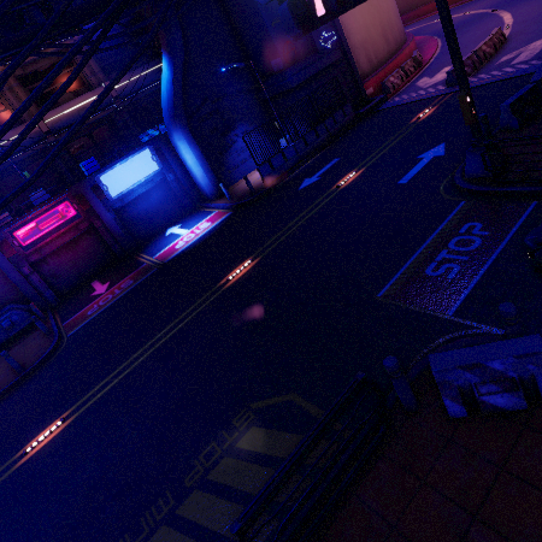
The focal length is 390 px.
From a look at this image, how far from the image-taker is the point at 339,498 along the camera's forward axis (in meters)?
5.85

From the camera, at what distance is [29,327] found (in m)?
19.1

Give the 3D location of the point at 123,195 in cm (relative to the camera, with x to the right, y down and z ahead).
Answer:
(-858, -444, 2188)

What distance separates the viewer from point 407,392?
6.17 meters

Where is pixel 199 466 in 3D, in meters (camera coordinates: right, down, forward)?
(-1.39, 3.72, 7.77)

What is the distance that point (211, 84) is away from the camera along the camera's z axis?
21.8 metres

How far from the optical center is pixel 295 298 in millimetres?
10836

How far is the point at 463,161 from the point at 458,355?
9209 millimetres

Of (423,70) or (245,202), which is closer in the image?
(245,202)

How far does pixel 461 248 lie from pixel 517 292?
1.97 m

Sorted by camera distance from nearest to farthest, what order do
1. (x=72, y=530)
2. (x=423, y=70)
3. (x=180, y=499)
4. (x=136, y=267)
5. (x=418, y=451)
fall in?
(x=418, y=451), (x=180, y=499), (x=72, y=530), (x=136, y=267), (x=423, y=70)

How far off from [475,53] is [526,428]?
22.0m

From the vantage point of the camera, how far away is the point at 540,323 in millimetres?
6782

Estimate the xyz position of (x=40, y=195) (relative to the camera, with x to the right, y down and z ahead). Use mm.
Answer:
(-12383, -4094, 20123)

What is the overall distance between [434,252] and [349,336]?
10.3ft

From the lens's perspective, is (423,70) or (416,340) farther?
(423,70)

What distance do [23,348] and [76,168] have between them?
13385mm

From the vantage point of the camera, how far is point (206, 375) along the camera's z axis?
9.94 m

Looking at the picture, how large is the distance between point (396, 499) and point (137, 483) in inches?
207

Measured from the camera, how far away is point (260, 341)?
1000 centimetres

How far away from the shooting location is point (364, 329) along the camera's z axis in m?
8.63

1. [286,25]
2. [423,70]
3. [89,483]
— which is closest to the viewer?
[286,25]
